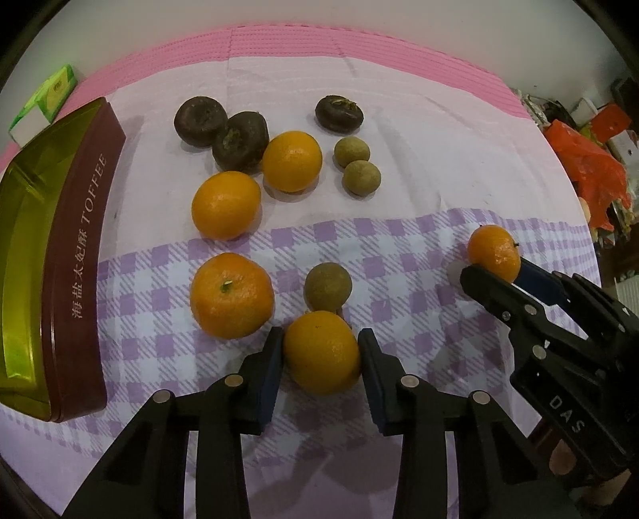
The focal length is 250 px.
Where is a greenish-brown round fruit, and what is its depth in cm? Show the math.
Position in the image: (328, 288)
Edge pixels: (304, 284), (352, 290)
Size in pixels = √((352 - 304)² + (290 - 284)²) = 48 px
Physical size ≈ 2.4 cm
Depth = focal length · physical size / size in pixels = 250 · 2.4 / 48 = 12.5 cm
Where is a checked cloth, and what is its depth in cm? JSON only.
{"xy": [399, 255], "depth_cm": 15.2}
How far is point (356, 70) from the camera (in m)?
0.22
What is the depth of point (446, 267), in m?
0.16
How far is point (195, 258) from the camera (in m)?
0.13
